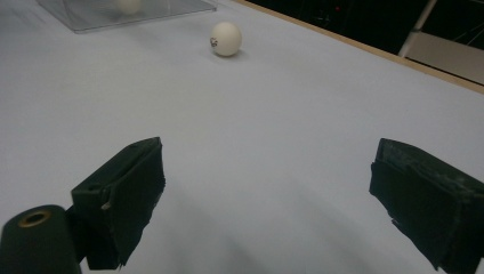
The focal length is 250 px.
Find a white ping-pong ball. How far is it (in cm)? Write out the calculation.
Position in the image: (226, 38)
Opposite edges: (226, 22), (226, 55)
Span in pixels = 55 - 22 = 33 px
Physical span ≈ 3.8 cm
Distance from the camera = focal length × physical span / span in pixels = 250 × 3.8 / 33 = 28.8 cm
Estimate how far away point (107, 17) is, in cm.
36.2
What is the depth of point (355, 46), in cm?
40.0
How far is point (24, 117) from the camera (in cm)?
19.7
